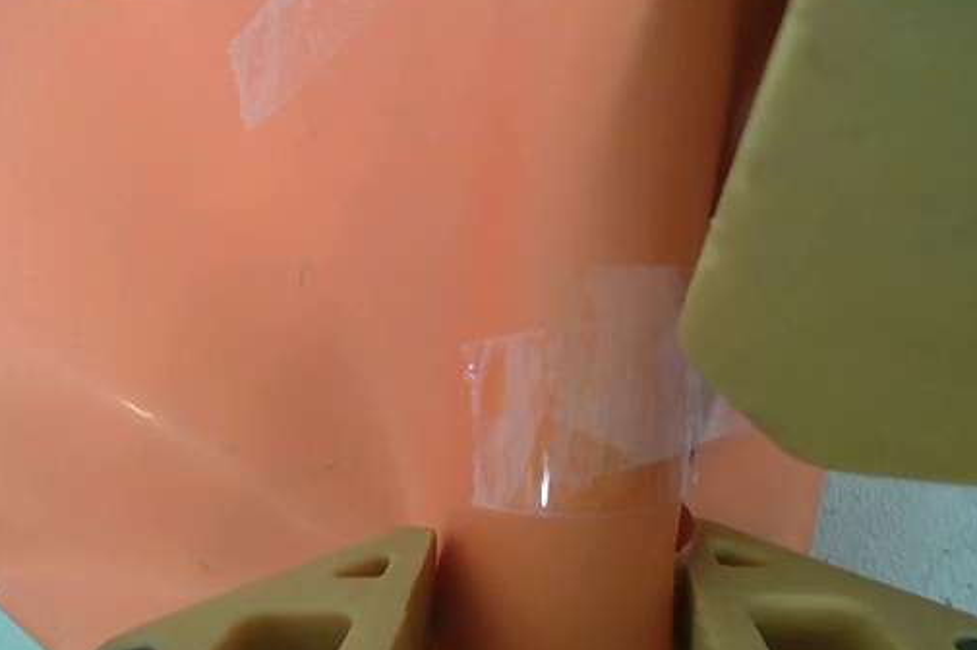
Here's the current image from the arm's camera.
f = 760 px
Horizontally speaking, does the paper near x=279, y=306 need to move left or right to be in the middle of the image? Right.
To be at the paper near x=279, y=306, must the tape strip near x=579, y=413 go farther from the camera or closer to it? Farther.
In the wrist camera image, does the paper near x=279, y=306 need to be moved right or left to be at the tape strip near x=579, y=413? Right.
